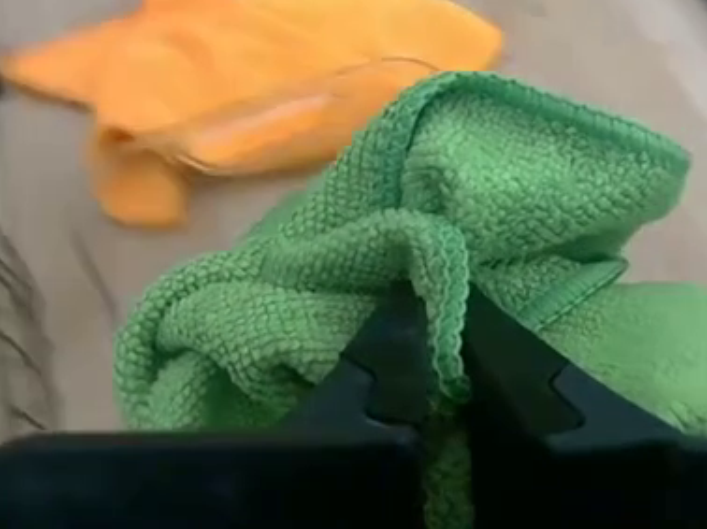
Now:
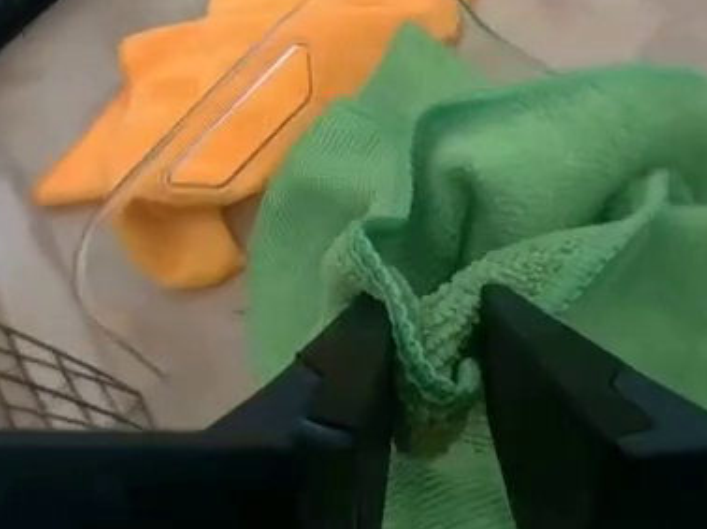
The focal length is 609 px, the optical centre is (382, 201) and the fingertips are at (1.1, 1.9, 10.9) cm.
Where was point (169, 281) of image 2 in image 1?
[114, 209]
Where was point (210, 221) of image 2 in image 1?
[173, 175]
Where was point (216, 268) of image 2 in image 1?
[162, 215]
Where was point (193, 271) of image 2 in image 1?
[140, 210]
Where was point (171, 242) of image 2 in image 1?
[132, 176]
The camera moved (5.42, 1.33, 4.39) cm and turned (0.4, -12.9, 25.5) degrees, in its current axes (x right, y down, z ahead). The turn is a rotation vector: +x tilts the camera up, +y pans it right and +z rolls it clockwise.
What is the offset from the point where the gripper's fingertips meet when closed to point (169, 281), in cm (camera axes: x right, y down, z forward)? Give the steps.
Same point in image 1: (114, 209)
Lens distortion: small
Without the rotation = (114, 209) rotated by (-0.4, 12.9, -25.5) degrees = (289, 291)
Parallax in x = 289 - 169 = 120 px
Pixels from centre = 289 - 382 = -93 px
Depth = (focal length · move right - pixels from centre · move ahead) / parallax = (609 · 5.42 - (-93) · 4.39) / 120 = (3300.78 - (-408.27)) / 120 = 3709.05 / 120 = 30.9 cm
Right of the camera = (x - centre x) · depth / focal length = (169 - 382) · 30.9 / 609 = -10.8 cm
Down from the camera = (y - centre y) · depth / focal length = (281 - 201) · 30.9 / 609 = 4.1 cm
Offset = (right, down, depth) - fingertips = (-10.8, 4.1, 30.9) - (1.1, 1.9, 10.9) = (-11.9, 2.2, 20.0) cm
Would the fingertips close on that exact spot? no
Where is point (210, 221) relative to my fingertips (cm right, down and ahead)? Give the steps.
Same point in image 1: (173, 175)
Lens distortion: small
Without the rotation = (173, 175) rotated by (-0.4, 12.9, -25.5) degrees = (323, 239)
Parallax in x = 323 - 210 = 113 px
Pixels from centre = 323 - 382 = -59 px
Depth = (focal length · move right - pixels from centre · move ahead) / parallax = (609 · 5.42 - (-59) · 4.39) / 113 = (3300.78 - (-259.01)) / 113 = 3559.79 / 113 = 31.5 cm
Right of the camera = (x - centre x) · depth / focal length = (210 - 382) · 31.5 / 609 = -8.9 cm
Down from the camera = (y - centre y) · depth / focal length = (221 - 201) · 31.5 / 609 = 1.0 cm
Offset = (right, down, depth) - fingertips = (-8.9, 1.0, 31.5) - (1.1, 1.9, 10.9) = (-10.0, -0.9, 20.6) cm
Would the fingertips close on that exact spot? no
